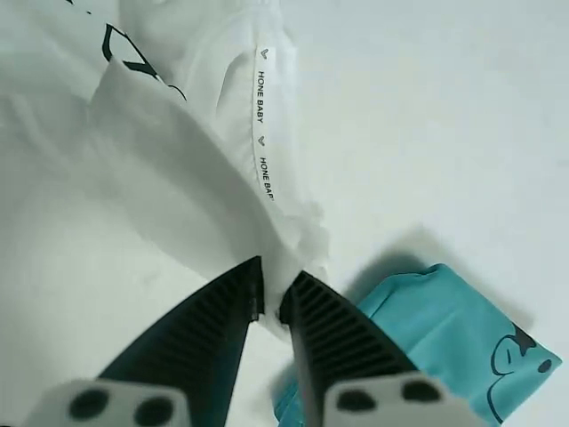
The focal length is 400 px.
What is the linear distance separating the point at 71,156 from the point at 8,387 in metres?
0.148

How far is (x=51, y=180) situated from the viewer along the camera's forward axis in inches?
8.68

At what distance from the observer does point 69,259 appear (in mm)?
232

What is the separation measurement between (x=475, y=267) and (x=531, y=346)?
0.061m

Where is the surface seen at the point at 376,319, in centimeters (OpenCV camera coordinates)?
(5.2, 6.6, 25.0)

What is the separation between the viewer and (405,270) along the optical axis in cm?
27.1

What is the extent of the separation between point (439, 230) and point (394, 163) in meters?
0.057

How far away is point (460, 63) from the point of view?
246 millimetres

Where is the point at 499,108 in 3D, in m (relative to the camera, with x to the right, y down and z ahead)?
(0.131, -0.067, 0.257)

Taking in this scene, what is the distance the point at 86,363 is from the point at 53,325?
0.031 meters

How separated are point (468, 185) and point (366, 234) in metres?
0.075

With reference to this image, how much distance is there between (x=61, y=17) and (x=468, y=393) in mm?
320

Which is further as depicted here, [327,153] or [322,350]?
[327,153]

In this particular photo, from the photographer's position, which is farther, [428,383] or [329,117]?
[329,117]

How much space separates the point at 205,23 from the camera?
8.38 inches

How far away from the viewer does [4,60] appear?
0.191 metres

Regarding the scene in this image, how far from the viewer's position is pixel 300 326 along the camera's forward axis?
0.104 m

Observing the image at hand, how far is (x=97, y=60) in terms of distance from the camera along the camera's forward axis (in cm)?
19.3

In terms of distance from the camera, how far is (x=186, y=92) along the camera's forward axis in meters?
0.217

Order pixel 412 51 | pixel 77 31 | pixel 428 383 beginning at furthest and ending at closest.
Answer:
pixel 412 51 > pixel 77 31 > pixel 428 383

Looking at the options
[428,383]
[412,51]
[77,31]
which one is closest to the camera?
[428,383]

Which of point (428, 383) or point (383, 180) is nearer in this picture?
point (428, 383)

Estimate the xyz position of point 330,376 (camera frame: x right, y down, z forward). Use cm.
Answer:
(0.8, 3.4, 8.5)
